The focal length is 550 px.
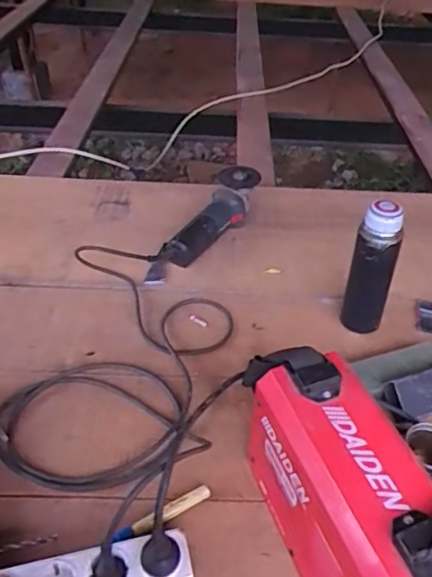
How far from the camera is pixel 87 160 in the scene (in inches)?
52.69

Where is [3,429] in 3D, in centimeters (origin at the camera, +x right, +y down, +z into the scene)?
(-27.4, 18.2, 73.3)

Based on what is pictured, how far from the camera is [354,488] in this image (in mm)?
504

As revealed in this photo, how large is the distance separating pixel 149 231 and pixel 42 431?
0.457 meters

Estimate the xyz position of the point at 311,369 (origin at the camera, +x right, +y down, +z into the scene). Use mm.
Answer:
(103, 86, 591)

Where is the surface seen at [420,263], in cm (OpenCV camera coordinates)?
(39.4, -4.9, 104.8)

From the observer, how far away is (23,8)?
244.4 centimetres

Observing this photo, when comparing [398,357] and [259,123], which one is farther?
[259,123]

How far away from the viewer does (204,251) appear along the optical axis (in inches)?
40.02

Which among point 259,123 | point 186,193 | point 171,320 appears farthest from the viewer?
point 259,123

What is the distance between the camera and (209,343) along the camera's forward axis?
0.874 metres

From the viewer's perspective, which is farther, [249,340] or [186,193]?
[186,193]

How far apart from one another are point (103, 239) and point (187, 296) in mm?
222

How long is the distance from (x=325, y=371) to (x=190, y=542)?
24.9 cm

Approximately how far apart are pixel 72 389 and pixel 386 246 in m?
0.492

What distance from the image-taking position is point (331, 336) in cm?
90.3

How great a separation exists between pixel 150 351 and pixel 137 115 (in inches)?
46.17

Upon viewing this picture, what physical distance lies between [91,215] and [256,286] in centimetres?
38.4

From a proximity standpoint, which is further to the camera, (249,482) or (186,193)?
(186,193)

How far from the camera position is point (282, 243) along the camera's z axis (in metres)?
1.089

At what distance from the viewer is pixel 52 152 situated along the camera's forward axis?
135.2 cm

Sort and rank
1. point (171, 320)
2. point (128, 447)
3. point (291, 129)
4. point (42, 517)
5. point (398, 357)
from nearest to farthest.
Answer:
point (42, 517) < point (128, 447) < point (398, 357) < point (171, 320) < point (291, 129)

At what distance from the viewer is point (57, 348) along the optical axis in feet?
2.802
